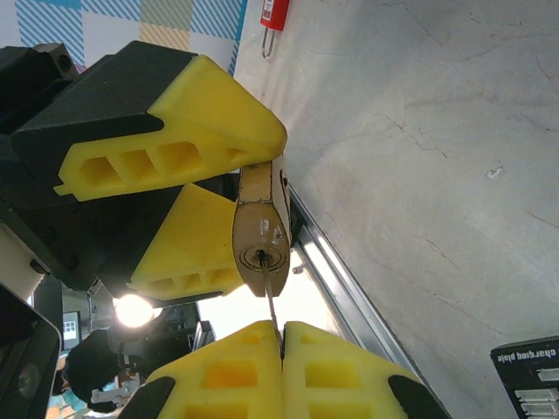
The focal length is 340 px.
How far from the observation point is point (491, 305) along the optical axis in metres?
0.228

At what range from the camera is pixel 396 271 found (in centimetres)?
30.3

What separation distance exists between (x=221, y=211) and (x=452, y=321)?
0.203 metres

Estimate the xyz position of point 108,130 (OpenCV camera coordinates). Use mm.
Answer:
(-43, -21, 88)

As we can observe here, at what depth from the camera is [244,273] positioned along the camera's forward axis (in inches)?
4.47

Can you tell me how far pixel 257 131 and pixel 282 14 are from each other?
42.9 centimetres

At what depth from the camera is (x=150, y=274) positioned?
13.5 cm

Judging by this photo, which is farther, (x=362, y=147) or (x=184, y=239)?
(x=362, y=147)

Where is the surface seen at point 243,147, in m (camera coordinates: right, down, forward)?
(-0.009, -0.018, 0.098)

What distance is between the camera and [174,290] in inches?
5.61

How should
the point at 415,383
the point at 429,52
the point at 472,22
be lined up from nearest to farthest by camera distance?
the point at 415,383, the point at 472,22, the point at 429,52

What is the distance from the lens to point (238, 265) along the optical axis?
110 millimetres

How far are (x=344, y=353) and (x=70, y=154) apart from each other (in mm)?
86

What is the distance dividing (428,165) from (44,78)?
0.822ft

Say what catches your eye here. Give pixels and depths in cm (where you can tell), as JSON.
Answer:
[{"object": "padlock", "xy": [263, 229], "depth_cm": 9.9}, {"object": "key", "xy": [272, 309]}]

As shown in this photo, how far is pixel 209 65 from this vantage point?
0.345ft

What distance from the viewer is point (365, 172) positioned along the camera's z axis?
332mm

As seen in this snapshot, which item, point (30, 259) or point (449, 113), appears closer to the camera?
point (30, 259)
